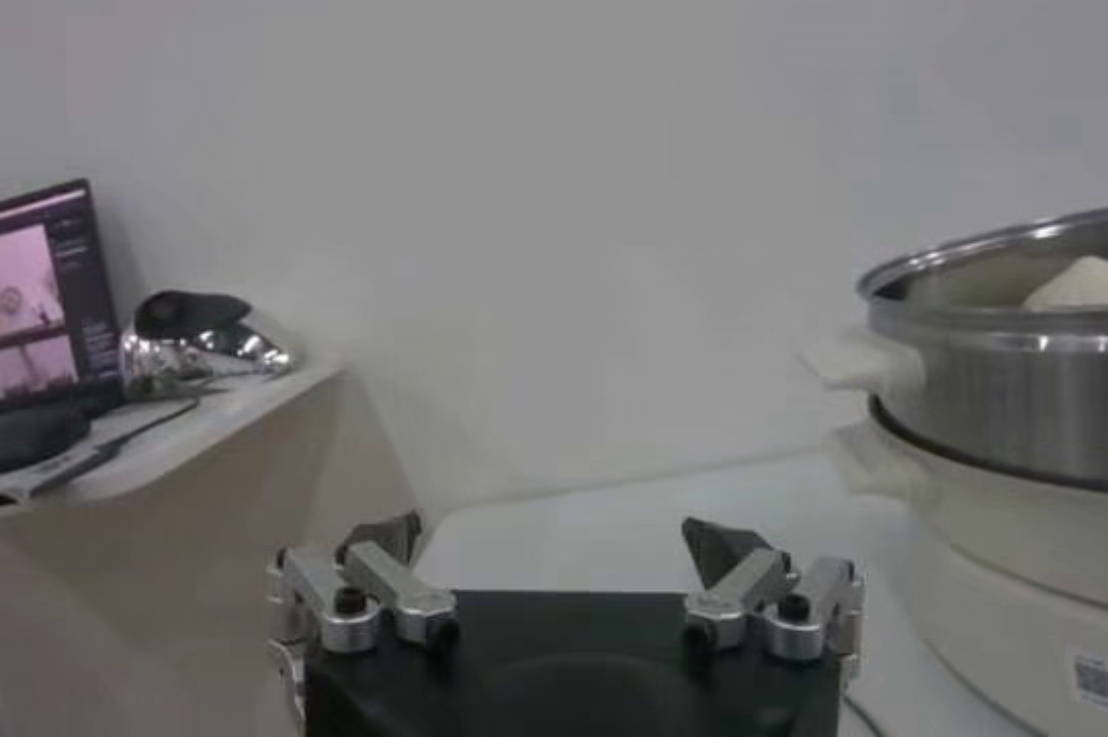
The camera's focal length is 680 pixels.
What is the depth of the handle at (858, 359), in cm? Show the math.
True size ≈ 6.4 cm
Endpoints: (799, 350), (925, 370)
Size in the image = √((925 - 799)² + (370 - 350)²) = 128 px
Distance = focal length × true size / size in the image = 680 × 6.4 / 128 = 34.0 cm
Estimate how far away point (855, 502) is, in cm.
57.8
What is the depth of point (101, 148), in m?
0.774
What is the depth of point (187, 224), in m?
0.772
